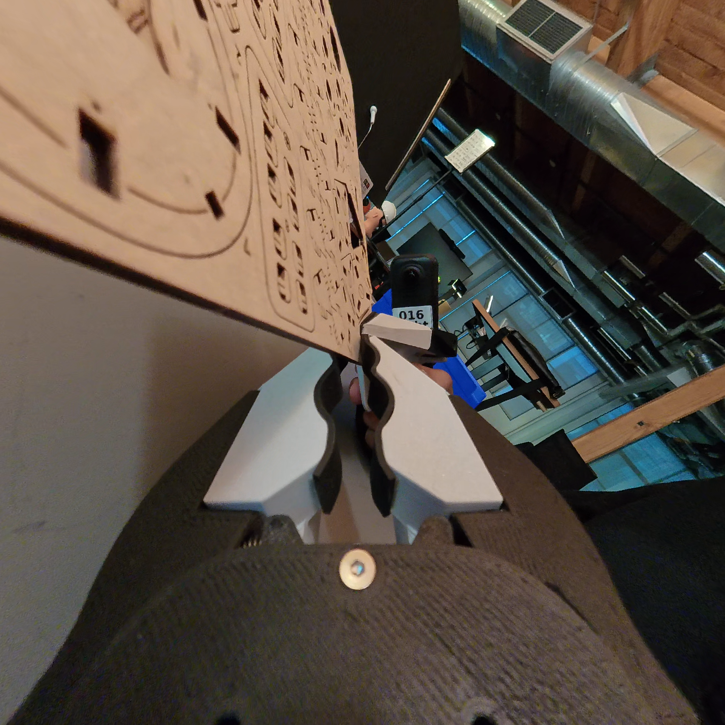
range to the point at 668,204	224.2 cm
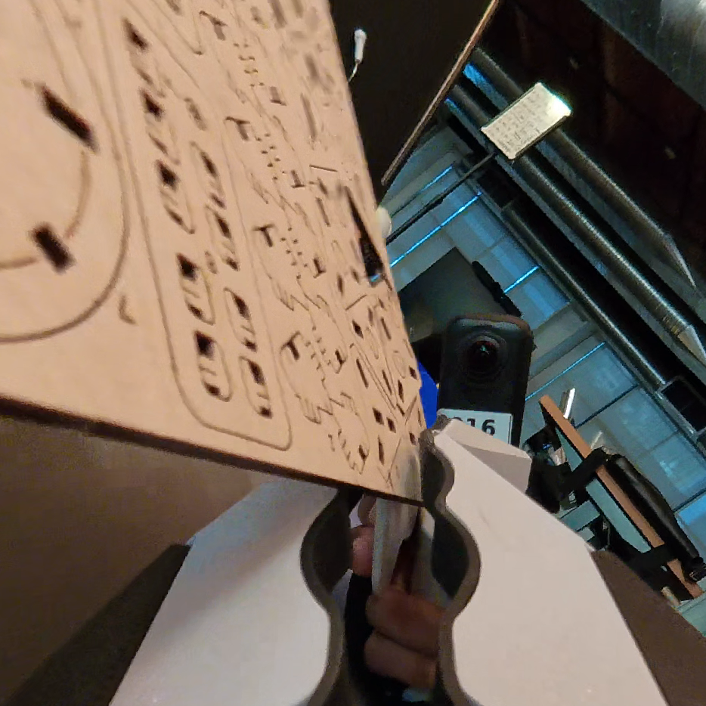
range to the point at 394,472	11.9 cm
